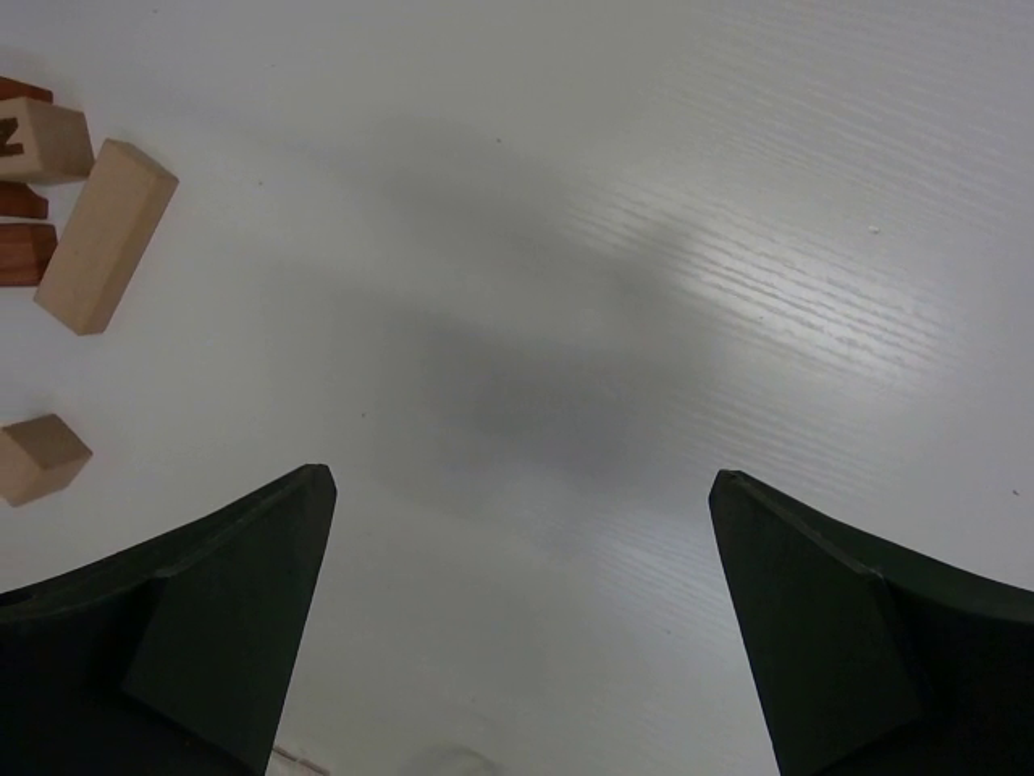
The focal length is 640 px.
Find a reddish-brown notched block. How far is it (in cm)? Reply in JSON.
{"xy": [26, 243], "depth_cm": 29.6}
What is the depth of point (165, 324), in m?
0.306
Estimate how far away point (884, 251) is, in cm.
24.2
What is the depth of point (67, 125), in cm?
28.3
